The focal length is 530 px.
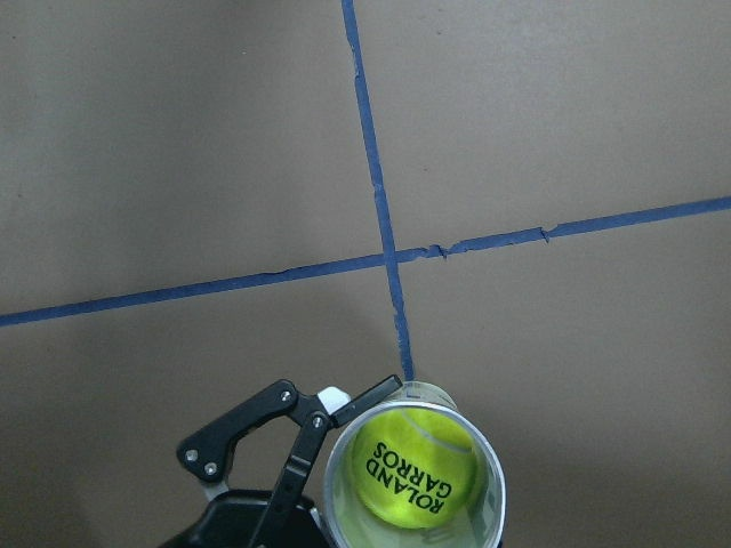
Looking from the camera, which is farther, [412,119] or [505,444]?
[412,119]

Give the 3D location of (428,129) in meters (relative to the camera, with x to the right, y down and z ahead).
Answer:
(0.052, -0.121, 0.446)

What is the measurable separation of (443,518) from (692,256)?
30.5 centimetres

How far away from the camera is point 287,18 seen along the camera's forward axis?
0.467 metres

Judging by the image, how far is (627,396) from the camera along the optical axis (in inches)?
16.22

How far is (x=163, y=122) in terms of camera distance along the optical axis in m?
0.468

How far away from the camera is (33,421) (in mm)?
453

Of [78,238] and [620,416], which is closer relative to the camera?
[620,416]

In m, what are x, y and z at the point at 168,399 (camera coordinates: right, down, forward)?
(-0.167, 0.107, 0.444)

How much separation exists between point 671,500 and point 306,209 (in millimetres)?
367

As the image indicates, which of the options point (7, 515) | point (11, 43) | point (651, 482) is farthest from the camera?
point (11, 43)

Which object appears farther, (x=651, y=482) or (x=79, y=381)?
(x=79, y=381)

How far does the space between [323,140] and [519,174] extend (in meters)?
0.167

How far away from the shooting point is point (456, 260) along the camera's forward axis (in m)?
0.434

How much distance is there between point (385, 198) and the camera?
17.49 inches

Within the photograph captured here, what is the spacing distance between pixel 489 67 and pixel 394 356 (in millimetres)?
256

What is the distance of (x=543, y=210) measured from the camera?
1.415 ft

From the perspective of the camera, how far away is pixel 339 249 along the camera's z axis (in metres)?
0.443

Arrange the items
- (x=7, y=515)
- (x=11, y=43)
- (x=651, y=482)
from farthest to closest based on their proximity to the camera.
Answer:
(x=11, y=43) > (x=7, y=515) > (x=651, y=482)

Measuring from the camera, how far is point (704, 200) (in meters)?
0.420

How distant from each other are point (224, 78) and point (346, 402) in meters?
0.340

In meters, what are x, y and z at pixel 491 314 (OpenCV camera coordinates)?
(0.101, 0.034, 0.427)

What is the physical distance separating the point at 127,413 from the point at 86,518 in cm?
9.3
